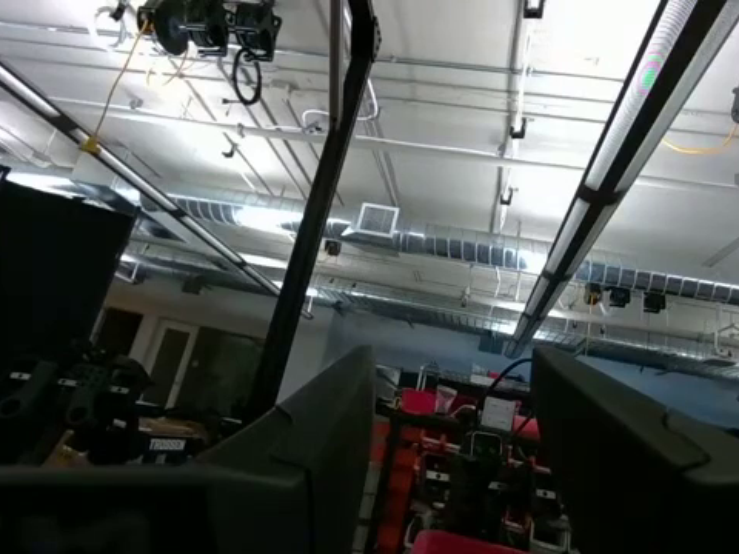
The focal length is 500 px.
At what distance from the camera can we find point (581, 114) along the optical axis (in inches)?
105.10

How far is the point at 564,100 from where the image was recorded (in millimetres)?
2615

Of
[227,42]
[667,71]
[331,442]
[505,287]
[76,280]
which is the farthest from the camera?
[505,287]

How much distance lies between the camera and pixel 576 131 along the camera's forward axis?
2.789 m

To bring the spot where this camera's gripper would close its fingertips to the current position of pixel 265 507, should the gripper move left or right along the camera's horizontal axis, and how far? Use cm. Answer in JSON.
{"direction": "left", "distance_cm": 2.8}

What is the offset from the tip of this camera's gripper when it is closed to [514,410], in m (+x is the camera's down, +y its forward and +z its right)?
(0.586, 2.109, 0.645)

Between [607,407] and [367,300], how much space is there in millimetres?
5292

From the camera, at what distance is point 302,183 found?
162.89 inches

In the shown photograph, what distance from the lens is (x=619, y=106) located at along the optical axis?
1.634m

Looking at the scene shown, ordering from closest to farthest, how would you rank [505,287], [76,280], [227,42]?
[76,280] → [227,42] → [505,287]

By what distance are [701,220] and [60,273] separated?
372.3 centimetres

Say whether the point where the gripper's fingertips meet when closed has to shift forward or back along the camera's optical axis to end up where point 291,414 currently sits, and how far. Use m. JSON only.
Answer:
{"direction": "back", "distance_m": 0.036}

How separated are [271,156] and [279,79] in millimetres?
809

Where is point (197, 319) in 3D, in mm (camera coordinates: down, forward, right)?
(447, 5392, -1799)

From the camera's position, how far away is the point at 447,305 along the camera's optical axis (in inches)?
203.92

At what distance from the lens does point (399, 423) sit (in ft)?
8.632

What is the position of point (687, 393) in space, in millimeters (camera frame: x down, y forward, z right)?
(1231, 5015, 3369)

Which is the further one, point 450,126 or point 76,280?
point 450,126

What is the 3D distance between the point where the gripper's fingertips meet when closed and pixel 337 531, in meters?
0.045

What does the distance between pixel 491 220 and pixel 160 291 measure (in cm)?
360.5

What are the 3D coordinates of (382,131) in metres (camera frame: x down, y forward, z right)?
(-0.966, 3.313, 0.093)

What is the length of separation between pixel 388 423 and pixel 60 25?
306.4 centimetres

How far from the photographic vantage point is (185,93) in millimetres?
3464

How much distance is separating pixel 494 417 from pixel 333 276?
135.03 inches

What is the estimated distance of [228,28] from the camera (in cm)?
256.7

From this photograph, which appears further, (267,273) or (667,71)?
(267,273)

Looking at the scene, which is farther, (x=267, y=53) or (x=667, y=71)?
(x=267, y=53)
